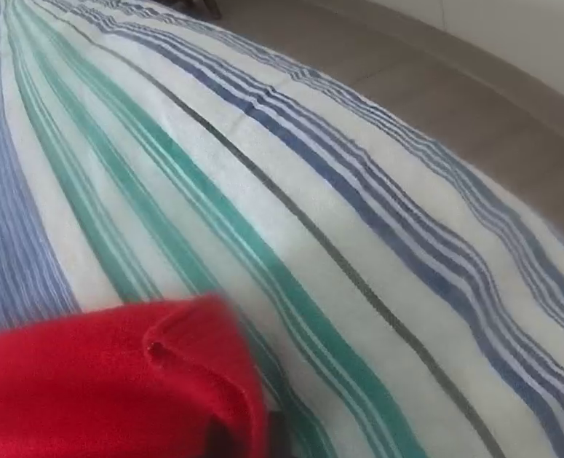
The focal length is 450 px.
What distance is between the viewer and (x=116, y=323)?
0.124m

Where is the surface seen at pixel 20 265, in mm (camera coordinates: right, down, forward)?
(-107, 11, 162)

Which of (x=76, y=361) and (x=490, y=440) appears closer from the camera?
(x=490, y=440)

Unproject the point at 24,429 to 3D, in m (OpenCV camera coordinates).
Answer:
(-0.080, 0.059, 0.112)

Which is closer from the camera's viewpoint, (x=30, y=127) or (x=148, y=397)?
(x=148, y=397)

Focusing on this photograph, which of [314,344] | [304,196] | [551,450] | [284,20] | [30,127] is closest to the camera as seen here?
[551,450]

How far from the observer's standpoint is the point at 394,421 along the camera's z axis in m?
0.094

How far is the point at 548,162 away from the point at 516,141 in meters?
0.074

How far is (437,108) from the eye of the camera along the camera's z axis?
86.0 centimetres

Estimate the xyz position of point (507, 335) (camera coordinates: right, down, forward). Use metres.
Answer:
(0.056, 0.023, 0.098)

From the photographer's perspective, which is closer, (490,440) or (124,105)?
(490,440)

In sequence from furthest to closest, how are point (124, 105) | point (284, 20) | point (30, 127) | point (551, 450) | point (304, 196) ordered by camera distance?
1. point (284, 20)
2. point (30, 127)
3. point (124, 105)
4. point (304, 196)
5. point (551, 450)

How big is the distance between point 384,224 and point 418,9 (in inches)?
37.98

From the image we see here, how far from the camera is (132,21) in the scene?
0.946ft

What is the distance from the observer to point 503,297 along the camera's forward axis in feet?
0.340

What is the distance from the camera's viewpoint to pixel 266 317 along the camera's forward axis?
11.7cm

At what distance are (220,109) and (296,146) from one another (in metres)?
0.042

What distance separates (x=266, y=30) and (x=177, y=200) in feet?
4.044

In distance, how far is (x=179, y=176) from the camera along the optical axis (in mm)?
156

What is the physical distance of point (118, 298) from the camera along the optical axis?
0.134 m

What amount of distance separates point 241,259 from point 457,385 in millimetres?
68

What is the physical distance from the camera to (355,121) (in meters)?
0.150

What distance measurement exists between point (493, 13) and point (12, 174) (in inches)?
32.78
